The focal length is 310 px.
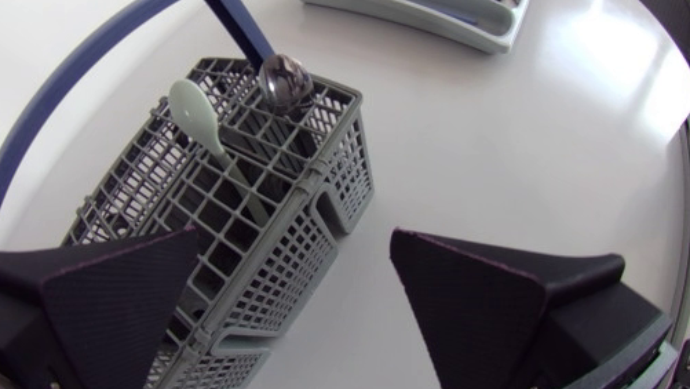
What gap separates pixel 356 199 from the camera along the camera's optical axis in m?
0.24

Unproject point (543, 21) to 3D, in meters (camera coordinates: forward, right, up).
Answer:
(0.336, 0.302, 0.232)

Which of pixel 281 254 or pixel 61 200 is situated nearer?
pixel 281 254

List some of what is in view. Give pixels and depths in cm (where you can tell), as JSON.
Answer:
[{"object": "grey plastic mesh cutlery basket", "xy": [267, 251]}, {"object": "blue arched handle", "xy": [80, 61], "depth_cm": 8.6}, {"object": "shiny metal spoon", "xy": [283, 77], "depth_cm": 15.7}, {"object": "pale green spoon", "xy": [194, 115], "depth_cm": 14.0}]

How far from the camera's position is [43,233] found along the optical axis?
1.084 feet

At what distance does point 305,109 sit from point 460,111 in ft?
0.63

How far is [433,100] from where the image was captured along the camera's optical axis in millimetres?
309

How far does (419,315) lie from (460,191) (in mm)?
190

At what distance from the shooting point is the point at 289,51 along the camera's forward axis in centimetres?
38.7

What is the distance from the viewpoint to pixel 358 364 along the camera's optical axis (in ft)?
0.70

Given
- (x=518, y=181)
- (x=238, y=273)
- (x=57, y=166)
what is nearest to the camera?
(x=238, y=273)

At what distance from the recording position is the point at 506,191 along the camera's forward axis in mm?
253

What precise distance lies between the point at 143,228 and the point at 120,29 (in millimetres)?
113

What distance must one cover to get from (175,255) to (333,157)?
0.11m

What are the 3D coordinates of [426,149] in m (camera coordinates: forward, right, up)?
(0.285, 0.077, 0.040)

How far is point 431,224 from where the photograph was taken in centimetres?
25.4

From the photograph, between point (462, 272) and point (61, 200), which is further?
point (61, 200)

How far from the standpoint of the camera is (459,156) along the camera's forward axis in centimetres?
27.6
